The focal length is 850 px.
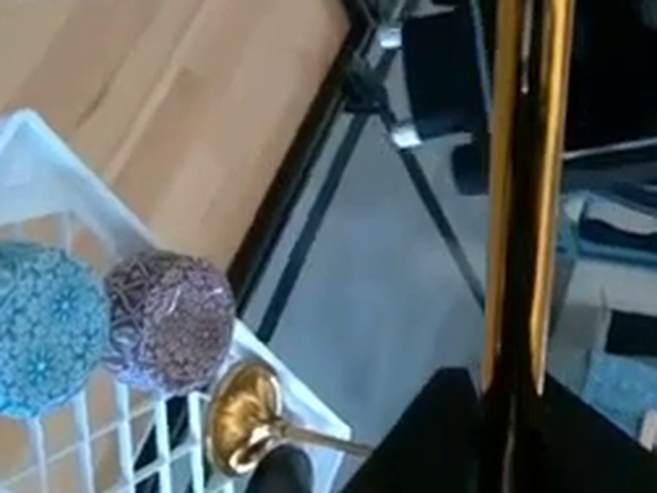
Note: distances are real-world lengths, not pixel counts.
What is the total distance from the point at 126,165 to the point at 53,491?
26.8cm

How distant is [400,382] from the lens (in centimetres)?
302.8

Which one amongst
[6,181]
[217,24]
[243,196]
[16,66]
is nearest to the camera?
[6,181]

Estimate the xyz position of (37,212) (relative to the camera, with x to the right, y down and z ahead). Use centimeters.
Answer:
(-11.4, -1.3, 35.0)

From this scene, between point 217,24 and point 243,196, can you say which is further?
point 243,196

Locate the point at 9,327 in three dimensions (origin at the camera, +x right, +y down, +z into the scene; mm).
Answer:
(-107, 28, 299)

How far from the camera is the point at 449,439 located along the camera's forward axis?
81mm

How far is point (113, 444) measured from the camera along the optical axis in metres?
0.411

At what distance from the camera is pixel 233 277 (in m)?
0.704

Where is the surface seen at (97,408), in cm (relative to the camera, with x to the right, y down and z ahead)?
(-10.5, 7.5, 40.1)

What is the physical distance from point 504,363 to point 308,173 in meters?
0.667

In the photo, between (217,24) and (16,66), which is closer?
(16,66)

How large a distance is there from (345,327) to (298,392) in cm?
211.9

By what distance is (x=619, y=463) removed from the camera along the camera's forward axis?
7.5 cm

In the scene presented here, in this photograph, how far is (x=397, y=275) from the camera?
2.898 meters

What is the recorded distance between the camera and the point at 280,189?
2.428ft

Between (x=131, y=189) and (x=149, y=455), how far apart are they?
22.5 cm

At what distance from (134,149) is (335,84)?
0.817 ft

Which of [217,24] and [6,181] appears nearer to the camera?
[6,181]

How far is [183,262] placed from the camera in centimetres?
37.9

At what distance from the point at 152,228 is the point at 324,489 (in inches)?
8.74

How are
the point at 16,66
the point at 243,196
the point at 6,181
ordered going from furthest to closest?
the point at 243,196 > the point at 16,66 > the point at 6,181

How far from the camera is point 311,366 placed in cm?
250.3
